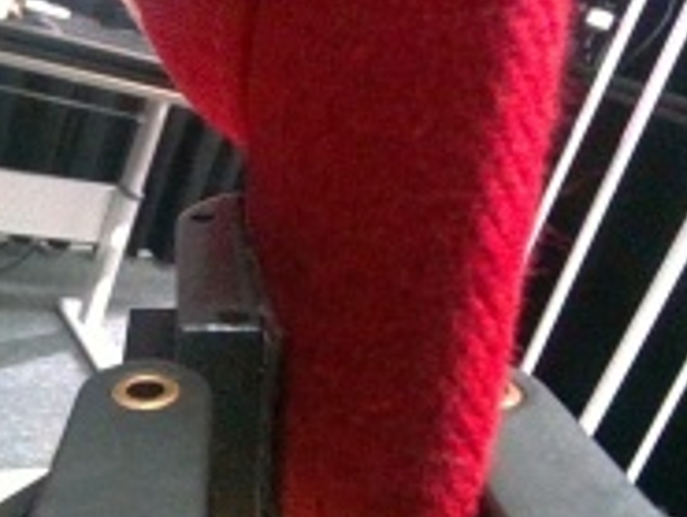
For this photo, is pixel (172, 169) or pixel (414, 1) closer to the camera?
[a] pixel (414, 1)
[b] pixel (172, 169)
[a]

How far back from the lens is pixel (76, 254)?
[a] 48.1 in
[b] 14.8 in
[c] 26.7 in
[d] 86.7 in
[d]

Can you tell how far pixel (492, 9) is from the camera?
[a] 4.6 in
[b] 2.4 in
[b]

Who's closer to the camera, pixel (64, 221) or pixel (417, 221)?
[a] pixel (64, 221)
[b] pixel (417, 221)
[b]

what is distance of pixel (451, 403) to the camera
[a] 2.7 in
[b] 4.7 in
[a]

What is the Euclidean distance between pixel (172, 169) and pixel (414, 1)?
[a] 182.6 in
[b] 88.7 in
[b]

